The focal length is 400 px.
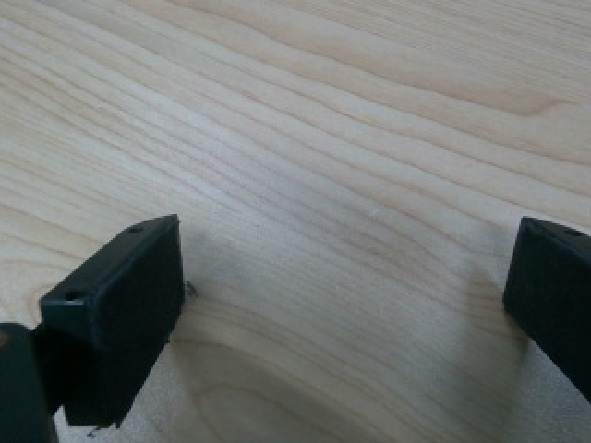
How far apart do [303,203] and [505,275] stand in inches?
2.24

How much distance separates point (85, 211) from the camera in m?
0.116

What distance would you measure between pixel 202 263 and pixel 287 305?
0.026 metres

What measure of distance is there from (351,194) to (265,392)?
57 mm

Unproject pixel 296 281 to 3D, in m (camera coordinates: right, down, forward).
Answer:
(0.000, 0.016, 0.104)

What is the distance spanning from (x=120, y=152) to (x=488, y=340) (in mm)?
116

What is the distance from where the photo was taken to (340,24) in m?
0.150

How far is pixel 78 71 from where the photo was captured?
5.60 inches

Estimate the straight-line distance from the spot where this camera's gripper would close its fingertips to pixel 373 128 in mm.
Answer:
41

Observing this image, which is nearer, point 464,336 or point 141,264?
point 141,264

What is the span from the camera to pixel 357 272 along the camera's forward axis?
4.12 inches

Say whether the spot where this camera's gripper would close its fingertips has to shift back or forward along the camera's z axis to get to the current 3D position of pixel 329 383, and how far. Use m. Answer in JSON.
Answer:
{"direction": "back", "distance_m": 0.020}

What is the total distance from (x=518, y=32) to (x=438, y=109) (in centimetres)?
5.2

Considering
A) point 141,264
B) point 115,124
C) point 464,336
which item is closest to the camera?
point 141,264

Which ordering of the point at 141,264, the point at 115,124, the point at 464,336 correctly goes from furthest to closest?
the point at 115,124, the point at 464,336, the point at 141,264

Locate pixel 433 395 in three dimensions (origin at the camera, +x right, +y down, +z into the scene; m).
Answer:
(0.031, 0.040, 0.090)

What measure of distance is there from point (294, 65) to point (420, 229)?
7.3 centimetres

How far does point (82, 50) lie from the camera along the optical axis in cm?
14.7

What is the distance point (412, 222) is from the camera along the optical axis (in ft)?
0.364

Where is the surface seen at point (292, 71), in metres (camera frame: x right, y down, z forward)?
(-0.001, -0.052, 0.139)

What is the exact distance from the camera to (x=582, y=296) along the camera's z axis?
0.223 ft

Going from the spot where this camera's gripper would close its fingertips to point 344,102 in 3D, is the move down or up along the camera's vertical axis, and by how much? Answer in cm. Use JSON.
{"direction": "up", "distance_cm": 4.6}

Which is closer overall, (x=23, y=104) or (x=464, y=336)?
(x=464, y=336)

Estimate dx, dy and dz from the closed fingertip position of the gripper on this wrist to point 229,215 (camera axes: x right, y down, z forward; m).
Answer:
(-0.030, -0.008, 0.002)

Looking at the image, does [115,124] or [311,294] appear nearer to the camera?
[311,294]

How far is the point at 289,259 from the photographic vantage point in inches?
4.21

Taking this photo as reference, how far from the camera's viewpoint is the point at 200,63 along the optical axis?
0.467 ft
